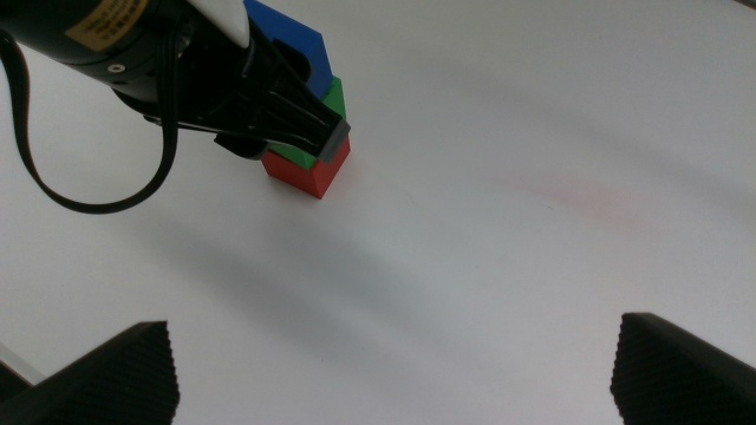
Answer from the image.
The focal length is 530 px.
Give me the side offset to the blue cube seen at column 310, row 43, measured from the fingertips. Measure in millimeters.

left by 46 millimeters

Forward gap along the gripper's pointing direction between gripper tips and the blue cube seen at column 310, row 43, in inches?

8.3 inches

